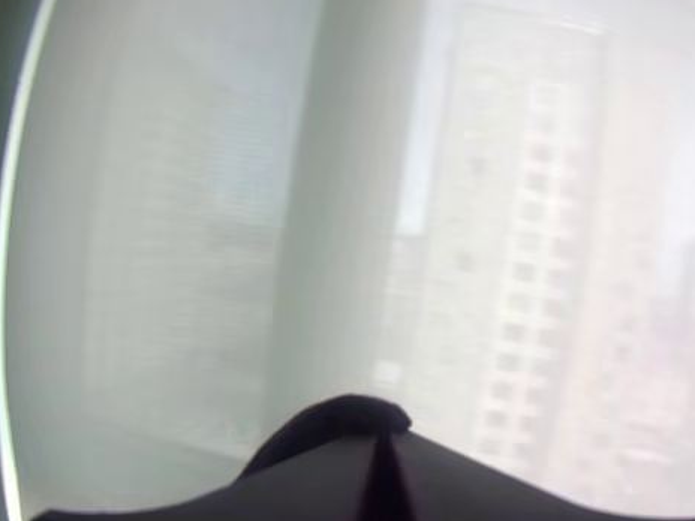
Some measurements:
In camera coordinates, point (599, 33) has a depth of 56.9 cm.
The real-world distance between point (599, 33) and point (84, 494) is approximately 101.0 cm.
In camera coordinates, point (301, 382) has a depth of 63.1 cm.
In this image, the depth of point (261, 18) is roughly 65.0 cm.
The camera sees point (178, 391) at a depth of 65.9 cm.
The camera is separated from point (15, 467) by 72.4 cm.
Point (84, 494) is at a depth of 69.0 cm.
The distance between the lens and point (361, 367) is 62.0 cm.
